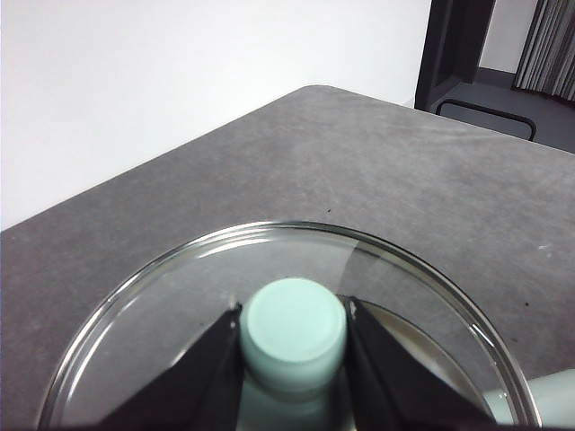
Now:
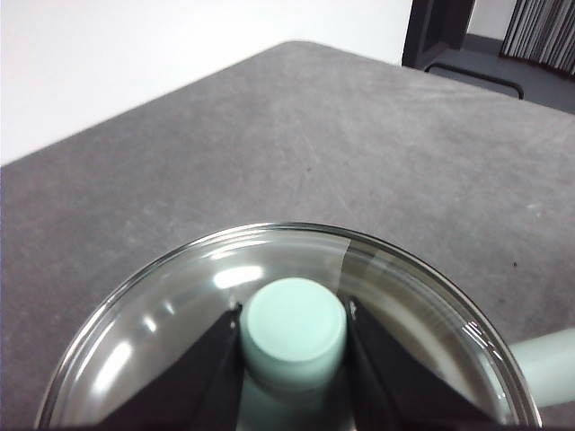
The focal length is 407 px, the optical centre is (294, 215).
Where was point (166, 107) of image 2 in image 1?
[196, 151]
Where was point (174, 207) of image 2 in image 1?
hidden
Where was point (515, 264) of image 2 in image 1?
[526, 304]
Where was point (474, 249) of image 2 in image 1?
[488, 288]
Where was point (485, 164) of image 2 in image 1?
[497, 205]
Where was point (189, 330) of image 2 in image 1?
hidden
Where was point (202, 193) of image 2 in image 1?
hidden
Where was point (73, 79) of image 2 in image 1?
[115, 129]
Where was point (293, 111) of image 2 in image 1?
[313, 154]
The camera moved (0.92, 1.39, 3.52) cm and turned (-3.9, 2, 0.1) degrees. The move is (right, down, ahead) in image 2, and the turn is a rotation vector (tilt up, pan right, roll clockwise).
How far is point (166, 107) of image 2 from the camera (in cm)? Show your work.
Same point in image 1: (196, 151)
Lens distortion: small
Corrected for the turn = (196, 151) rotated by (3.9, -2, -0.1) degrees = (179, 122)
Disparity in y = 122 − 107 = 15 px
Pixels from centre = 122 − 215 = -93 px
Depth = (focal length × move down − pixels from centre × move ahead) / disparity = (407 × 1.39 − (-93) × 3.52) / 15 = (565.73 − (-327.36)) / 15 = 893.09 / 15 = 59.5 cm
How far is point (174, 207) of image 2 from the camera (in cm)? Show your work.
Same point in image 1: hidden, so can't triangulate
Depth by eye ≈ 43.7 cm
